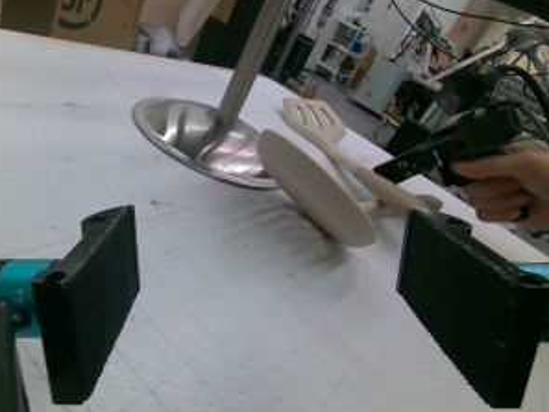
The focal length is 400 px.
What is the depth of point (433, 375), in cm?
21.5
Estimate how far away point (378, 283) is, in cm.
27.3
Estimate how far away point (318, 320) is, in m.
0.214
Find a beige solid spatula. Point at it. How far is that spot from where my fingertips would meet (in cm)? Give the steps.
Where the fingertips would meet: pixel (265, 240), depth ≈ 11.4 cm
Beige solid spatula: pixel (318, 194), depth ≈ 23.1 cm
Forward = object depth - fingertip depth = 23.1 - 11.4 = 11.7 cm
Right of the fingertips ≈ 4.1 cm
Down from the fingertips ≈ -1.8 cm
Total distance = sqrt(forward^2 + right^2 + down^2) = sqrt(11.7^2 + 4.1^2 + (-1.8)^2) = 12.5 cm
